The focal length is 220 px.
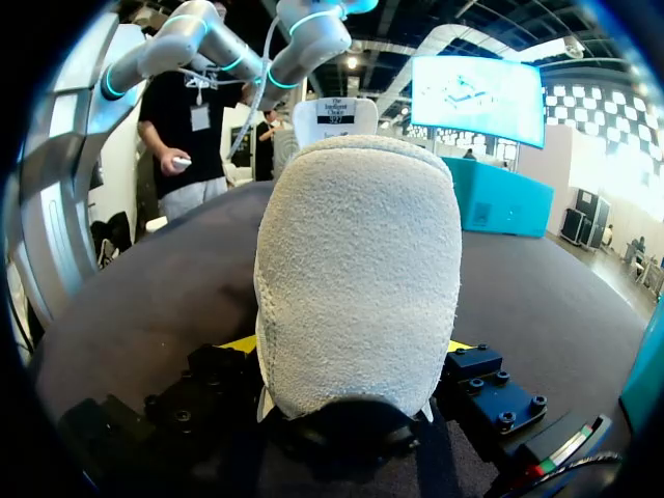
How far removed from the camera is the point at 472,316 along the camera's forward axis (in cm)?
17.1

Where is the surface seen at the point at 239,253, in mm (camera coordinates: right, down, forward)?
(-139, -2, 260)

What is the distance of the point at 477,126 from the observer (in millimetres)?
1099

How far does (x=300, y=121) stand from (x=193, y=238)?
27.1 cm

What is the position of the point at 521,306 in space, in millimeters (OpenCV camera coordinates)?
(192, 57, 178)

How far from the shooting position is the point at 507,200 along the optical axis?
360 mm

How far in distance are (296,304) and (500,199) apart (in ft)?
1.528

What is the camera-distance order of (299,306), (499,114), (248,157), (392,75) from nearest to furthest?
(299,306), (499,114), (248,157), (392,75)

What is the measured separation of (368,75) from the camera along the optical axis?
4.740 meters

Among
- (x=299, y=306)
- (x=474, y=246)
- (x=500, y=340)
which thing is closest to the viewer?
(x=299, y=306)

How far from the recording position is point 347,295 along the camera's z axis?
55mm

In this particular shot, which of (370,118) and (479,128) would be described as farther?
(479,128)

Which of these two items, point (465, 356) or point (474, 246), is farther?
point (474, 246)

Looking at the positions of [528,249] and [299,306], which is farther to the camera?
[528,249]

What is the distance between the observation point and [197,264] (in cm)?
22.9

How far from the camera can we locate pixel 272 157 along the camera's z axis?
2955 millimetres

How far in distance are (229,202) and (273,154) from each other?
2.840 meters

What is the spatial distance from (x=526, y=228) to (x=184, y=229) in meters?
0.750

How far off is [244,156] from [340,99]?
501.7 centimetres

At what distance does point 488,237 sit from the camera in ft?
1.204

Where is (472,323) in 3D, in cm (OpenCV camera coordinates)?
(11.1, 6.0, 16.4)

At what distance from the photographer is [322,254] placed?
56 millimetres

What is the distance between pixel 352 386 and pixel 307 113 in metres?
0.204
